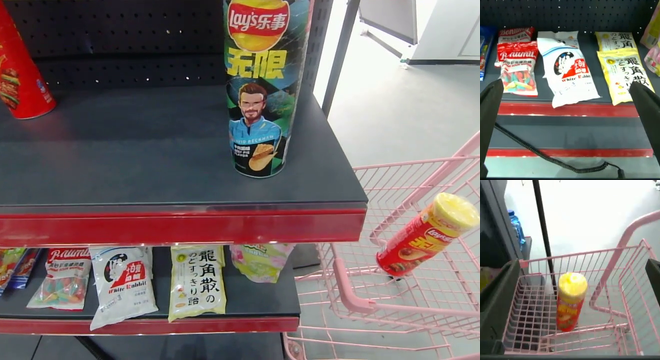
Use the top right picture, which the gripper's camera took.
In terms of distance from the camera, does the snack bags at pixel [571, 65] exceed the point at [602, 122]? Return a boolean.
false
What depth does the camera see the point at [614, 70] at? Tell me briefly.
49.7 cm from the camera.
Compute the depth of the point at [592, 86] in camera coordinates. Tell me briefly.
45.4 cm from the camera.
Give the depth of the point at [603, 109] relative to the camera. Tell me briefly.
Around 46.5 cm.
